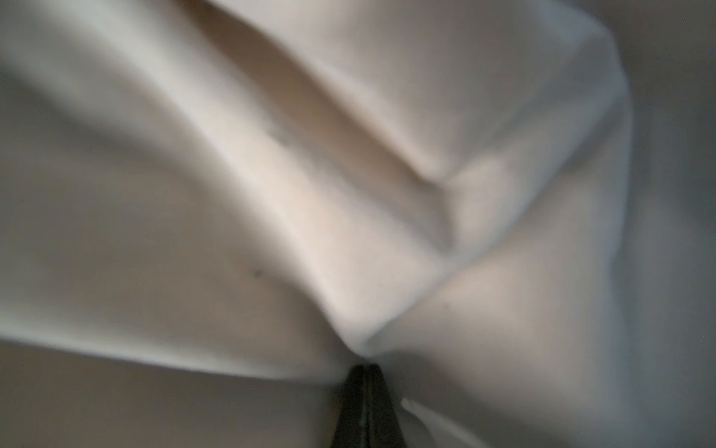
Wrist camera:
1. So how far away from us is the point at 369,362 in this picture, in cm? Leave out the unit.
9.6
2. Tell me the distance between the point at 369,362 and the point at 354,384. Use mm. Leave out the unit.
16
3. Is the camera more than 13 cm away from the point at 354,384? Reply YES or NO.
NO
